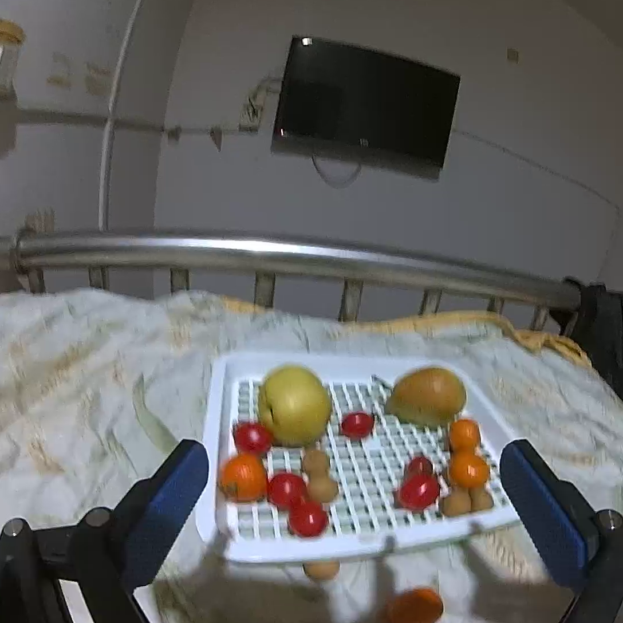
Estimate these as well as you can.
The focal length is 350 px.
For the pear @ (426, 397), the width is 0.08m.
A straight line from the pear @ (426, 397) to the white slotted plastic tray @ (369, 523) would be 0.15m long.
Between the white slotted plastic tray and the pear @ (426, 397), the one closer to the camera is the white slotted plastic tray.
